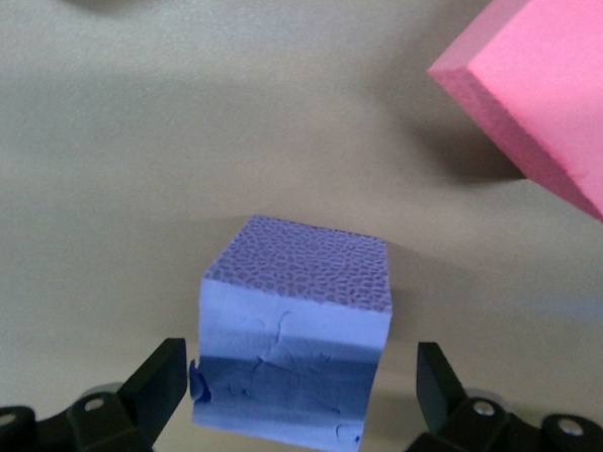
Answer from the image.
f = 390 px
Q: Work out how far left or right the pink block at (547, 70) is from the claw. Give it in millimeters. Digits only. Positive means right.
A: 62
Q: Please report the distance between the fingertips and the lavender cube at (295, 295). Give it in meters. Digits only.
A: 0.059
